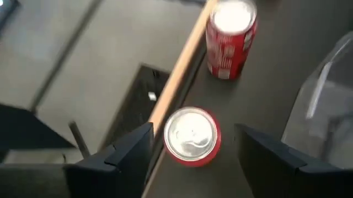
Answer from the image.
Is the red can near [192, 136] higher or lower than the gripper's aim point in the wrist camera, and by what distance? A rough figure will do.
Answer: down by 5 centimeters
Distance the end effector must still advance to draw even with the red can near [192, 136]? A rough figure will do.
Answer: 7 centimeters
